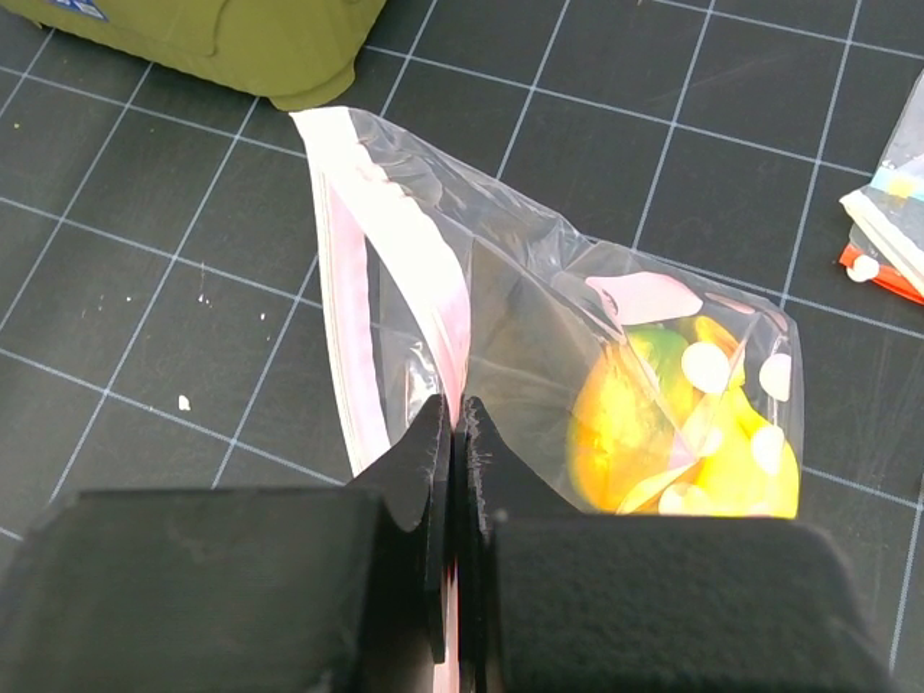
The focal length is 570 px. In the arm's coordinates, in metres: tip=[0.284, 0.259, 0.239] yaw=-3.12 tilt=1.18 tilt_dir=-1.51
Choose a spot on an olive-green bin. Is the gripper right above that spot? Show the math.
Olive-green bin: pixel (286, 51)
Spot straight below the gripper: (494, 477)
Error right in the picture ≈ -0.129 m
Error up in the picture ≈ 0.270 m
Picture right, in the arm's axes = (cos(yaw), sin(yaw)) = (cos(-3.12), sin(-3.12)) = (-1.000, -0.022)
Picture up, in the arm's axes = (-sin(yaw), cos(yaw)) = (0.022, -1.000)
Move = error right * picture right + error up * picture up = -0.129 * (-1.000, -0.022) + 0.270 * (0.022, -1.000) = (0.135, -0.267) m
New position = tip + move = (0.284, 0.259) + (0.135, -0.267) = (0.419, -0.008) m
Distance to move = sqrt(0.135^2 + (-0.267)^2) = 0.299 m
Lined up (within 0.02 m)? 0.299 >= 0.02, so no
